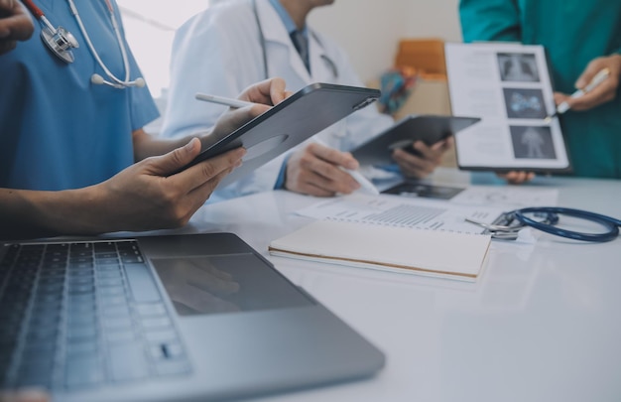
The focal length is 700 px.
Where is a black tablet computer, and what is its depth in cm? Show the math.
Location: (287, 124)
Edge pixels: (184, 168), (378, 90)
Apparent span = √((378 - 184)² + (168 - 90)²) = 209 px
True span ≈ 19.0 cm
Depth = focal length · true span / apparent span = 700 · 19.0 / 209 = 63.6 cm
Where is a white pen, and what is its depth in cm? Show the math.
Location: (581, 92)
Edge pixels: (546, 121), (609, 69)
Apparent span = √((609 - 546)² + (121 - 69)²) = 82 px
True span ≈ 13.2 cm
Depth = focal length · true span / apparent span = 700 · 13.2 / 82 = 112.7 cm
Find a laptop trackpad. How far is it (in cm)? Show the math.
Location: (226, 284)
Edge pixels: (161, 278), (311, 302)
Apparent span = √((311 - 161)² + (302 - 278)²) = 152 px
True span ≈ 11.4 cm
Depth = focal length · true span / apparent span = 700 · 11.4 / 152 = 52.5 cm
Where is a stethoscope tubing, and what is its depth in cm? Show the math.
Location: (570, 212)
Edge pixels: (509, 212), (618, 230)
Apparent span = √((618 - 509)² + (230 - 212)²) = 110 px
True span ≈ 12.0 cm
Depth = focal length · true span / apparent span = 700 · 12.0 / 110 = 76.4 cm
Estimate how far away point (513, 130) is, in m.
1.17
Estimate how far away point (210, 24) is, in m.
1.14
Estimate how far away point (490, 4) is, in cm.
132.8
